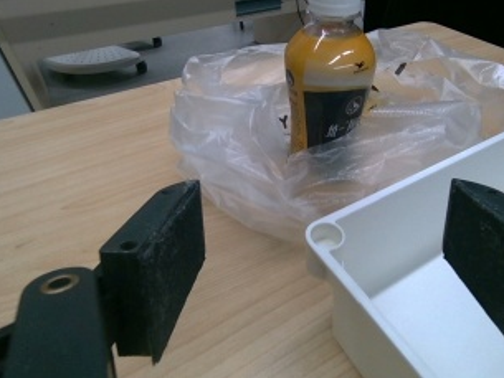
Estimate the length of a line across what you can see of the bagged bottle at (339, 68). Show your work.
Real size ≈ 5.6 cm
Edge pixels: (285, 68), (375, 68)
Size in pixels = 375 - 285 = 90 px
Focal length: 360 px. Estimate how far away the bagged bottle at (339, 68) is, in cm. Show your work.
Distance from the camera = focal length * real size / size in pixels = 360 * 5.6 / 90 = 22.4 cm
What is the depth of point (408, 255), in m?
0.243
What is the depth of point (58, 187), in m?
0.311
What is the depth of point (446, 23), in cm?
151.8
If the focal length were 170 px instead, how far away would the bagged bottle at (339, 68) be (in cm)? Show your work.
Distance from the camera = focal length * real size / size in pixels = 170 * 5.6 / 90 = 10.6 cm
